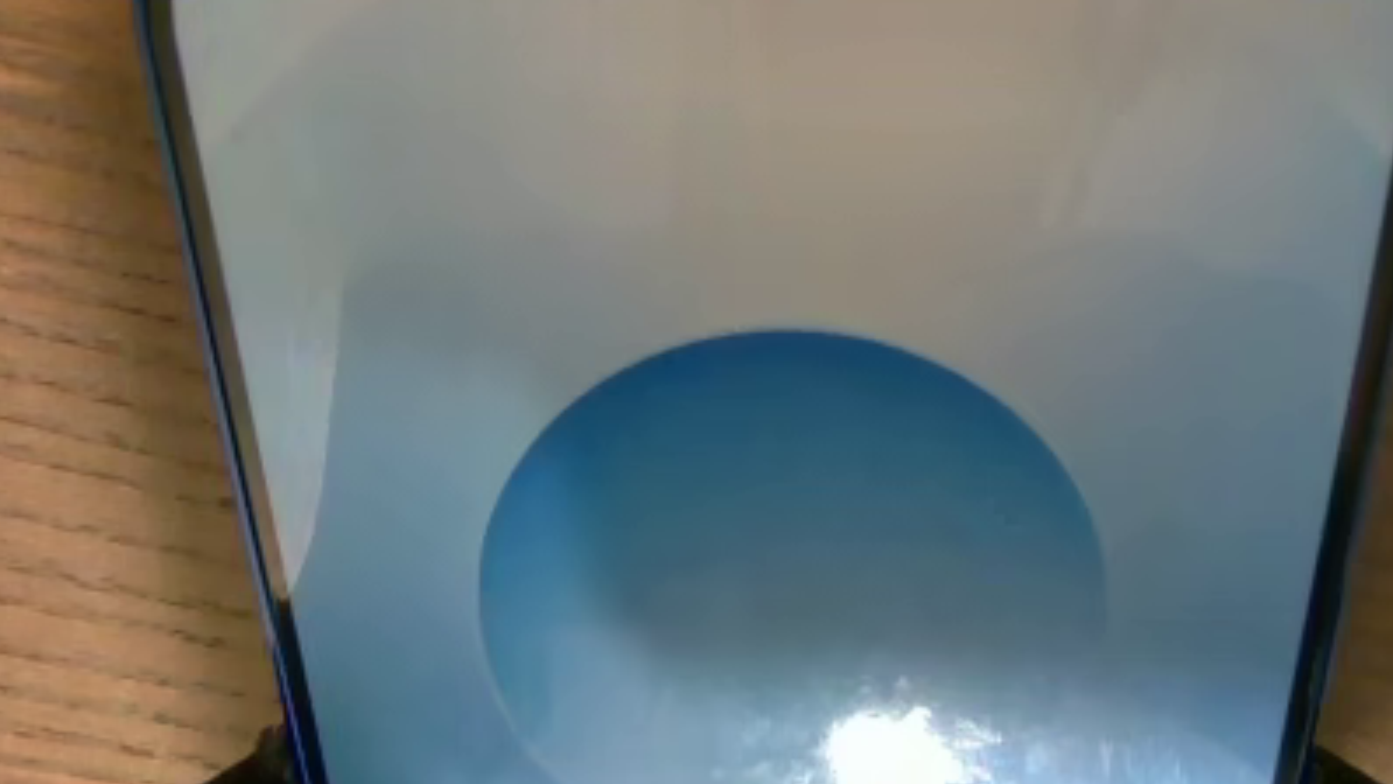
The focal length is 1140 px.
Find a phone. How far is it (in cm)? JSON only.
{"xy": [803, 187], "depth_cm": 6.8}
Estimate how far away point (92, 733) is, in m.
0.09
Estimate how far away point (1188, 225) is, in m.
0.07
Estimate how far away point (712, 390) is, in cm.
7.3
